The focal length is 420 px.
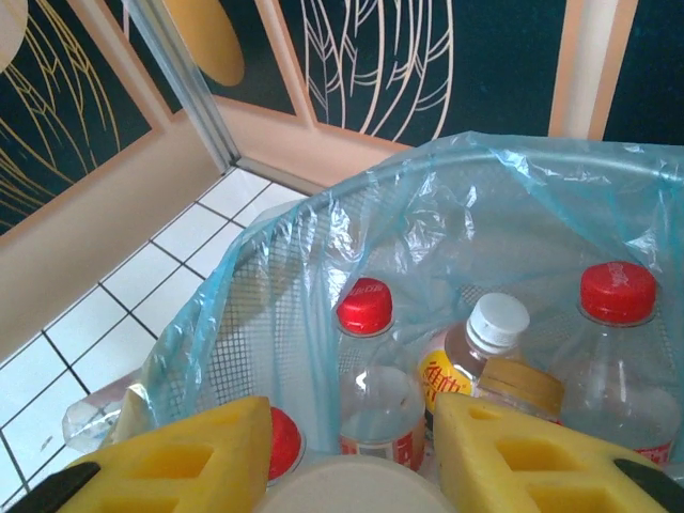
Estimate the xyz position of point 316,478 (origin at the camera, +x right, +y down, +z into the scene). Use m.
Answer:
(-0.004, 0.038, 0.074)

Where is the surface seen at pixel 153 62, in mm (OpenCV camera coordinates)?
(-300, -317, 668)

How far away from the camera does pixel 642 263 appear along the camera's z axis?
18.9 centimetres

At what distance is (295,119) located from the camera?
61.0 centimetres

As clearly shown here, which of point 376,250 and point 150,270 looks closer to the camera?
point 376,250

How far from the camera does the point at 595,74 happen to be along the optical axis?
309 millimetres

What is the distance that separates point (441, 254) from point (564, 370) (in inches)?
3.47

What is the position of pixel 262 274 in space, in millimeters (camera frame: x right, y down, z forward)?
(-37, 6, 198)

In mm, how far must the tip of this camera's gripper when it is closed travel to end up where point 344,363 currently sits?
142

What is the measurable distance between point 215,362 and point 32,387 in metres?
0.528

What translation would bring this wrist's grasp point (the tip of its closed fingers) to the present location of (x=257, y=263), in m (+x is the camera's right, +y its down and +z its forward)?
(-0.041, -0.033, 0.103)

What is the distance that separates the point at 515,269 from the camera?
224mm

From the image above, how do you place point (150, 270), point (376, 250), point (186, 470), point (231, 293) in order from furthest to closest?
point (150, 270) > point (376, 250) > point (231, 293) > point (186, 470)

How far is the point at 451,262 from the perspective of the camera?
223 mm

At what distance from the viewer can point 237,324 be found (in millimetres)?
190

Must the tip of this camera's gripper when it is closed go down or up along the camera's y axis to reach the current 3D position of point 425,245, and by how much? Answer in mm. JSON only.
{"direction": "up", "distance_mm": 42}

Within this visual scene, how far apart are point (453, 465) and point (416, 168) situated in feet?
0.504

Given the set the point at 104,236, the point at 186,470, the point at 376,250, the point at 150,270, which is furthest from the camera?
the point at 104,236

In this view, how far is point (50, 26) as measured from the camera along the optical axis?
0.559m

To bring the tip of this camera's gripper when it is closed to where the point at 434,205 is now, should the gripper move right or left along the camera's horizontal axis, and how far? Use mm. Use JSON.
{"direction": "right", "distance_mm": 43}

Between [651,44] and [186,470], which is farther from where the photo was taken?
[651,44]

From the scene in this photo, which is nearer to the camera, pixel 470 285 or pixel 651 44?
pixel 470 285

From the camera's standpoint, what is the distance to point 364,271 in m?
0.218

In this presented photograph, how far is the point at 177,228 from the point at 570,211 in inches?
24.66

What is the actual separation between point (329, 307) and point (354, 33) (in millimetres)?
331

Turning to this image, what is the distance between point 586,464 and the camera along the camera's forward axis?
61mm

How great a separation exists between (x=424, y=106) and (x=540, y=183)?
0.276m
